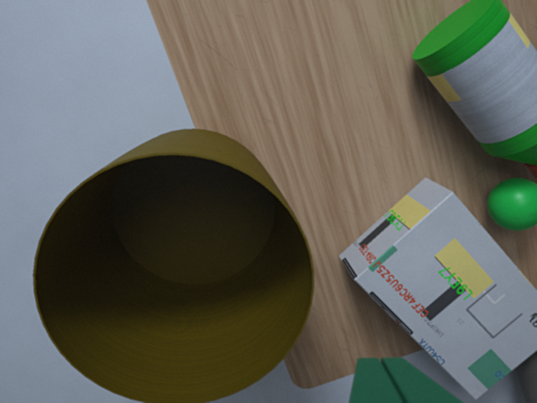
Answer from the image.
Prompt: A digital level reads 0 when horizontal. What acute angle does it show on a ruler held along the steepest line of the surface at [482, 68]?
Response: around 23°

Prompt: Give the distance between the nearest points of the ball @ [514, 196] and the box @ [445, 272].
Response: around 1.4 cm

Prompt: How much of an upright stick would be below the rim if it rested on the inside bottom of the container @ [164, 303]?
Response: around 12.8 cm

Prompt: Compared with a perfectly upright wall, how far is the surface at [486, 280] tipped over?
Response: around 90°

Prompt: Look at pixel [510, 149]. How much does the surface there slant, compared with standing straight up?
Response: around 37°

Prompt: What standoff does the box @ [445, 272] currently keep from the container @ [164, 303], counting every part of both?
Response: around 5.6 cm

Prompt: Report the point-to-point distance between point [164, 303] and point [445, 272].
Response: around 20.2 cm

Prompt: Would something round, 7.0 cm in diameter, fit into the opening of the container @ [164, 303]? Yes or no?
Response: yes

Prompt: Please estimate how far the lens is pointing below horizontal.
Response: around 73°

